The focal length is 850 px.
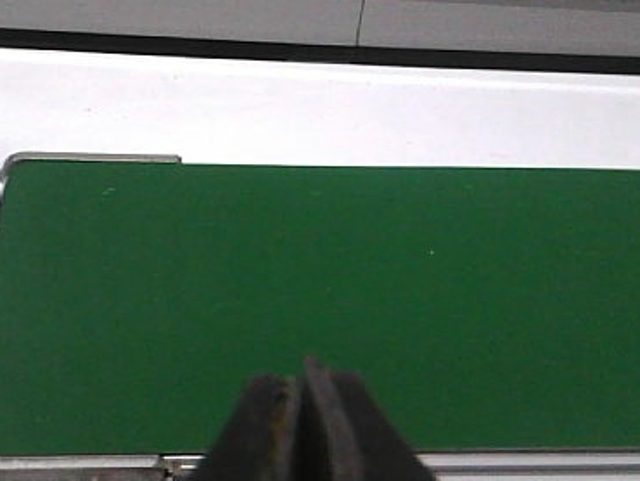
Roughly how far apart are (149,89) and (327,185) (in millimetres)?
203

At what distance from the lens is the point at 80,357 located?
12.34 inches

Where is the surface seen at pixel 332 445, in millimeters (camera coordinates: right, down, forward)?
(1, 23, 96)

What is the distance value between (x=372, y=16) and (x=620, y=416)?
33.1cm

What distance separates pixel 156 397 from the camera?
0.305 m

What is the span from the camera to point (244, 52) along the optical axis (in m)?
0.575

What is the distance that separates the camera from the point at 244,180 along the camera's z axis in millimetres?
387

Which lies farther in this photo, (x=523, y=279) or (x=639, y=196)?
(x=639, y=196)

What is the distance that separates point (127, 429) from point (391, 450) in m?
0.217

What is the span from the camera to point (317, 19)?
0.560 m

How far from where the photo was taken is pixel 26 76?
0.539 meters

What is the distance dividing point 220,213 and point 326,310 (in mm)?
69

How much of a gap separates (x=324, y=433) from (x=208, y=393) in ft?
0.698

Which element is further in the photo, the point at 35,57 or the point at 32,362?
the point at 35,57

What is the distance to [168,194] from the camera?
37.7 cm

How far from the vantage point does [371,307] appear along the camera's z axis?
343 mm

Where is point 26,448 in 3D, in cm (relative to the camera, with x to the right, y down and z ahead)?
(-9.9, 7.0, 28.5)

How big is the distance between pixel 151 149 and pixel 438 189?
191mm

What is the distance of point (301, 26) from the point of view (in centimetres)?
56.4

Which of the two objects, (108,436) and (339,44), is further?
(339,44)

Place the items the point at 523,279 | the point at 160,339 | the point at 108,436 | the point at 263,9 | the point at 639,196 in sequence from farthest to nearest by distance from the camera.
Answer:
the point at 263,9 → the point at 639,196 → the point at 523,279 → the point at 160,339 → the point at 108,436

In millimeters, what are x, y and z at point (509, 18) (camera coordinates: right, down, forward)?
(125, -147, 564)

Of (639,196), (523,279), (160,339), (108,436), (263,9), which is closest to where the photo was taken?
(108,436)
